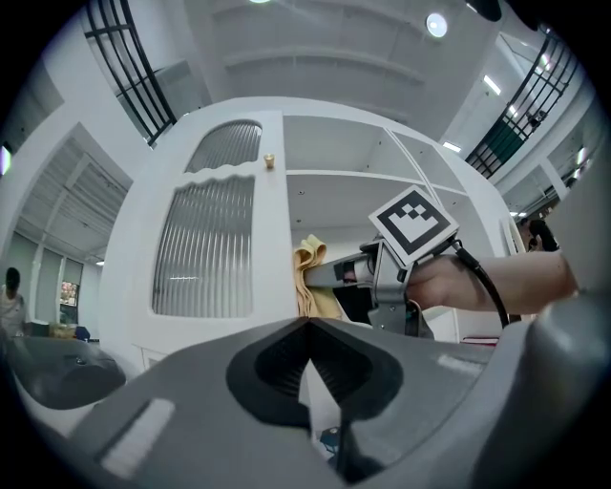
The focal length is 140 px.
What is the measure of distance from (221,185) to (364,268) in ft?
0.91

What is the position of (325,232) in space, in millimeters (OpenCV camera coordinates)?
(61, -45, 501)

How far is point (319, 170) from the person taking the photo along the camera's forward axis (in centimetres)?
28.3

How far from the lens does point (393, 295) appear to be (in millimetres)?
114

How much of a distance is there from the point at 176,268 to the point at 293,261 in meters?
0.19

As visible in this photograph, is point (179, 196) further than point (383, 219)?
Yes

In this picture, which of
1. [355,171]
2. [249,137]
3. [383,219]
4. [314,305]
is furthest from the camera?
[355,171]

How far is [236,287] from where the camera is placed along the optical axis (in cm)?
17.8

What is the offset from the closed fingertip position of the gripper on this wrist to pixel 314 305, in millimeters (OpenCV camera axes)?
(1, 29, 79)

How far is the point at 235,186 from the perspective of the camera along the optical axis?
0.24m

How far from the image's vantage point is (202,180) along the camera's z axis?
0.23m

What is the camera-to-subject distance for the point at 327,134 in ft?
1.49

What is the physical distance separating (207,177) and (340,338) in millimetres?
328

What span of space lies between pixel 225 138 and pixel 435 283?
506mm

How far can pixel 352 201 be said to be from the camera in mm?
375

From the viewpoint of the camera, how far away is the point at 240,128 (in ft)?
1.05

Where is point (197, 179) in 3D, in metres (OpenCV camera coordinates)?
(-0.221, -0.133, 0.231)

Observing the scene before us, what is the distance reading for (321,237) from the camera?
1.618 ft

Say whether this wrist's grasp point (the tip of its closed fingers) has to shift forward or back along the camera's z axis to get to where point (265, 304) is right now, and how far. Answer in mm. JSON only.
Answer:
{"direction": "forward", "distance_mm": 61}

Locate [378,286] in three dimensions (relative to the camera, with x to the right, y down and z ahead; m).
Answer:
(0.064, 0.037, 0.120)

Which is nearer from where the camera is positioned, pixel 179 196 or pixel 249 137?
pixel 179 196

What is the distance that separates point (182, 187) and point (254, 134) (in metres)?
0.23

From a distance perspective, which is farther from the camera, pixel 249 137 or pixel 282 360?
pixel 249 137

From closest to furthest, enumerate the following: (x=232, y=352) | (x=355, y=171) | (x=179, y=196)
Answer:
(x=232, y=352), (x=179, y=196), (x=355, y=171)

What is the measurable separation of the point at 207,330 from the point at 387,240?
0.24 meters

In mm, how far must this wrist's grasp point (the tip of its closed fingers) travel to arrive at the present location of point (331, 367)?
43

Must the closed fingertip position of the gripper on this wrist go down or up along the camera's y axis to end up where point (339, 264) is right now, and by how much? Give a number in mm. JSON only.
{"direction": "up", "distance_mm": 31}
